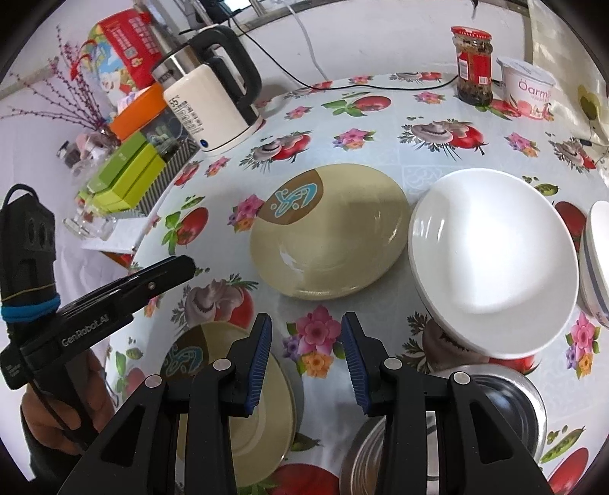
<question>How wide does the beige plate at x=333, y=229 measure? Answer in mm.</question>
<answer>Width-wise, the beige plate at x=333, y=229 comes in at 147 mm.</answer>
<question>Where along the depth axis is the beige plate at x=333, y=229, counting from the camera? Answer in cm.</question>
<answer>The beige plate at x=333, y=229 sits 21.6 cm from the camera.</answer>
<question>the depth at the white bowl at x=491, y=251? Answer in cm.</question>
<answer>From the viewpoint of this photo, the white bowl at x=491, y=251 is 12.0 cm away.</answer>
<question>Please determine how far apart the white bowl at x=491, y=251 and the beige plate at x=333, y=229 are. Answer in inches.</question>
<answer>The real-world distance between the white bowl at x=491, y=251 and the beige plate at x=333, y=229 is approximately 5.5 in.</answer>
